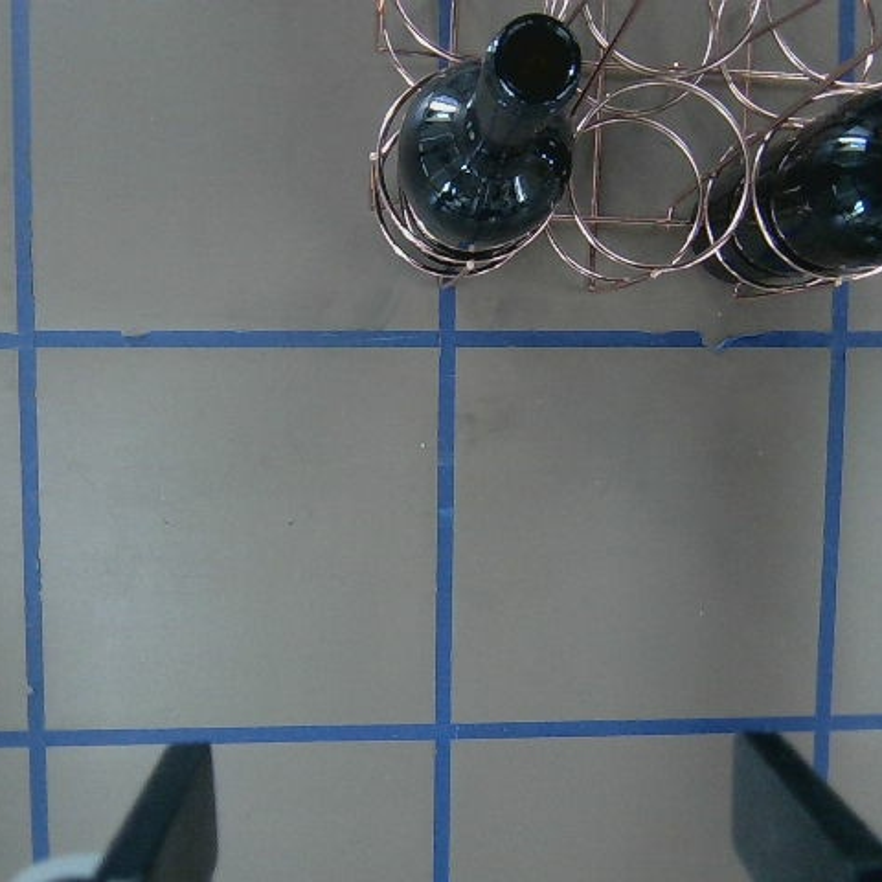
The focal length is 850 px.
Prompt: Based on this wrist cam shot, is the bottle at pixel [484, 147] left of where the TCP is now?
a. Yes
b. No
Response: b

Prompt: Is the bottle at pixel [484, 147] higher or lower than the gripper's aim point in the wrist camera, and by what distance?
a. down by 15.0 cm
b. up by 15.0 cm
Response: b

Prompt: remaining gripper advance to the bottle at pixel [484, 147]?
a. 29.2 cm
b. 16.1 cm
Response: b

